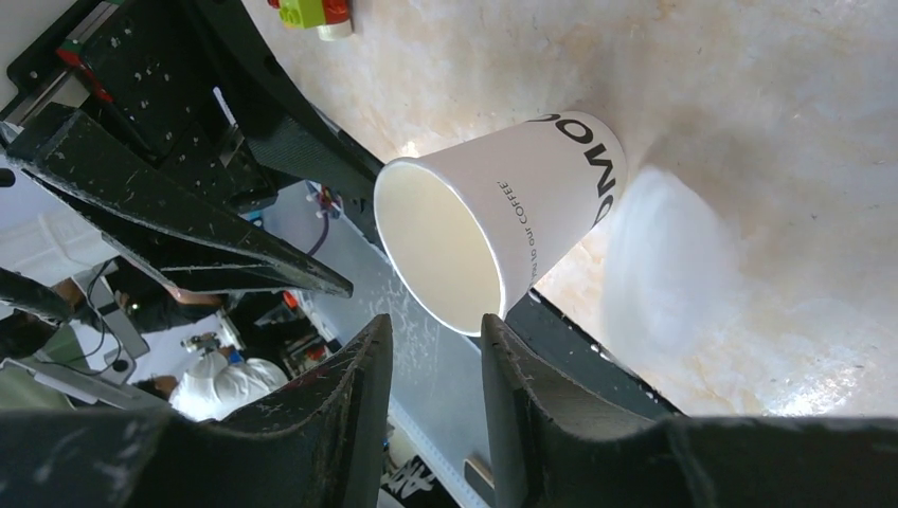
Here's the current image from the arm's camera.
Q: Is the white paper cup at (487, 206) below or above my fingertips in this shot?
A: Above
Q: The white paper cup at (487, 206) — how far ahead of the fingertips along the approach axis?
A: Approximately 43 millimetres
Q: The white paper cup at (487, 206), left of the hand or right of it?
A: Right
